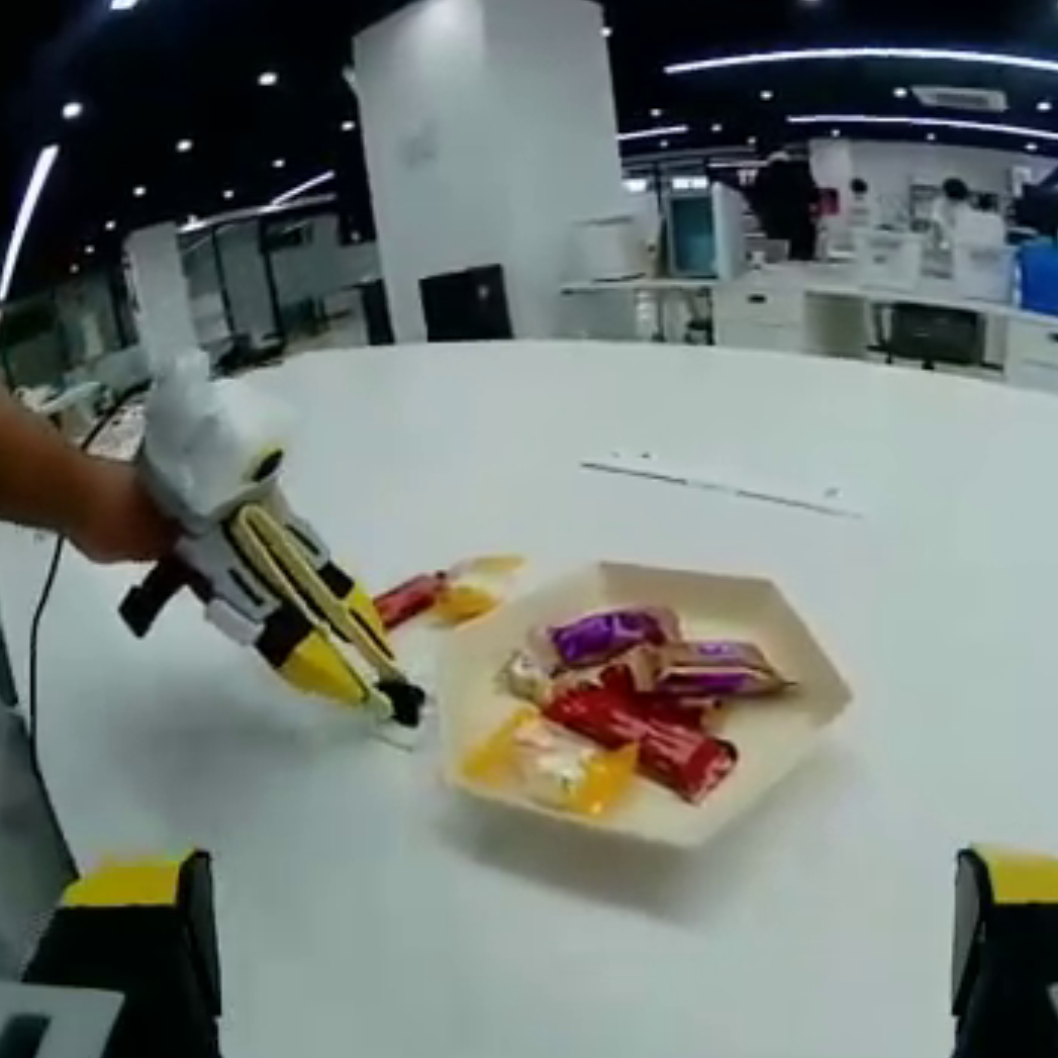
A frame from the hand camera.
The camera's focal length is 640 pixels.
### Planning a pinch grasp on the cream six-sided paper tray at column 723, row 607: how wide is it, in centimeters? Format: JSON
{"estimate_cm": 20.5}

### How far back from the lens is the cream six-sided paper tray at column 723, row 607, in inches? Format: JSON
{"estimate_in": 15.2}

